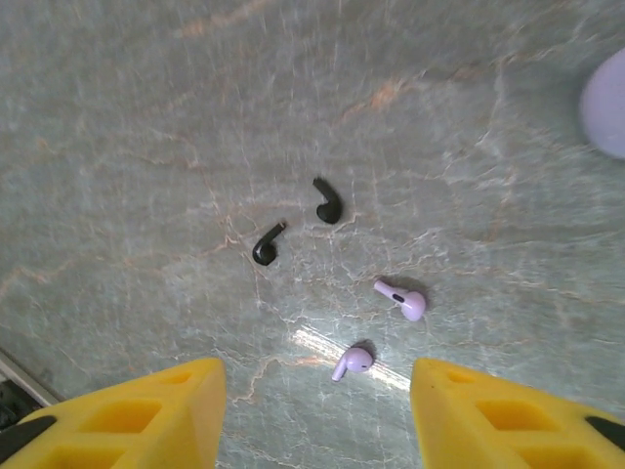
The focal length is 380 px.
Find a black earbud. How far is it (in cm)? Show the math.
Location: (330, 210)
Edges: (326, 182), (331, 223)
Span in the image = sqrt((331 - 326)^2 + (223 - 182)^2) = 41 px
Real span: about 2.7 cm
Distance = focal length * real span / span in the image = 380 * 2.7 / 41 = 25.0 cm
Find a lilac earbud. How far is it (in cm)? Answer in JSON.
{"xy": [356, 361], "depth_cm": 23.5}
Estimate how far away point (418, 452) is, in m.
0.230
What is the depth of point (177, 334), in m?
0.325
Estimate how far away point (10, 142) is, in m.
0.435
